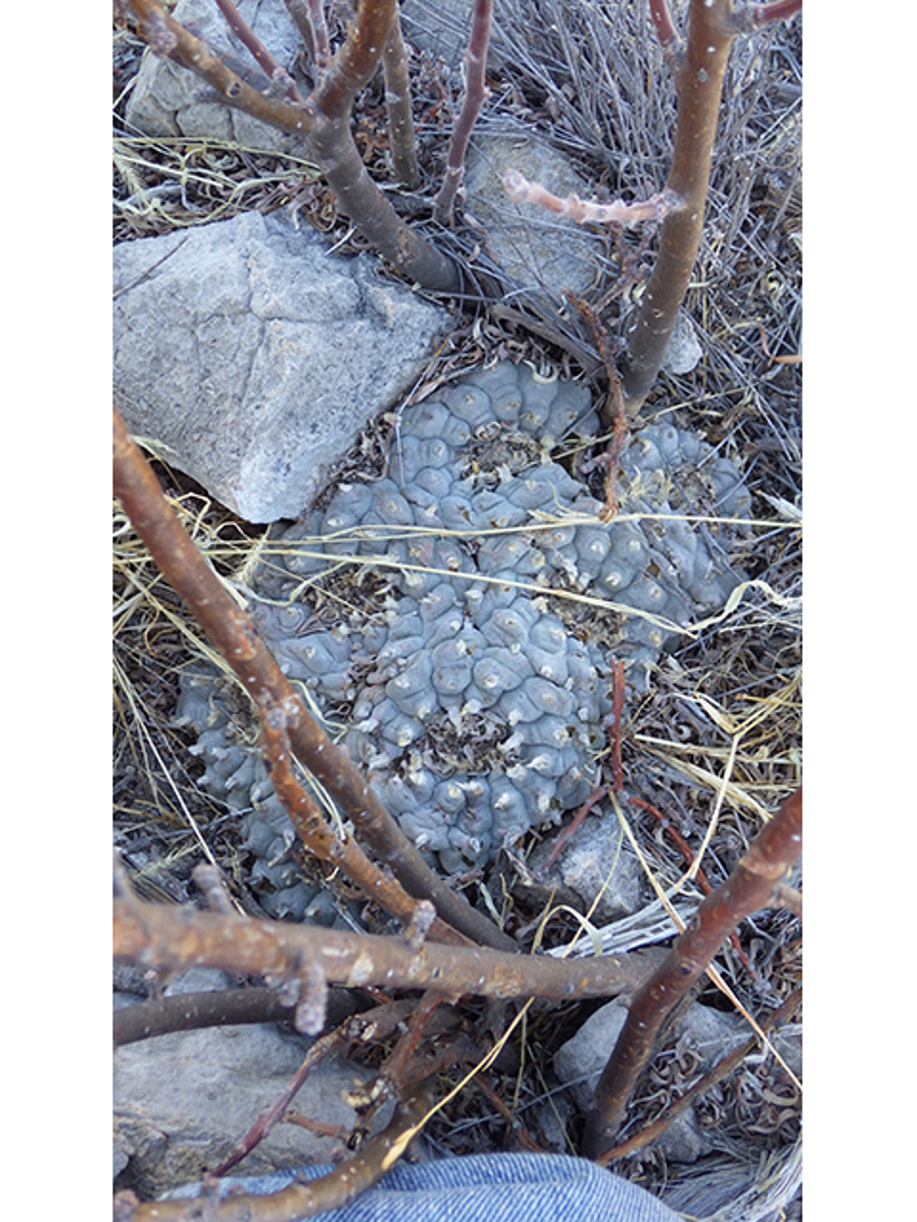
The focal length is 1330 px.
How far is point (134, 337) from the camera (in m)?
0.553
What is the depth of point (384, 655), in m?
0.547
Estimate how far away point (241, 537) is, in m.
0.571
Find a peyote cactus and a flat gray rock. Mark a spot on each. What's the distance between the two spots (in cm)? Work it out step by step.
Peyote cactus: at (474, 619), depth ≈ 55.6 cm
Flat gray rock: at (260, 354), depth ≈ 54.3 cm
Gap across the image ≈ 13.9 cm
Depth gap = 55.6 - 54.3 = 1.3 cm
Straight-line distance = √(gap across the image² + depth gap²) = √(13.9² + 1.3²) = 14.0 cm
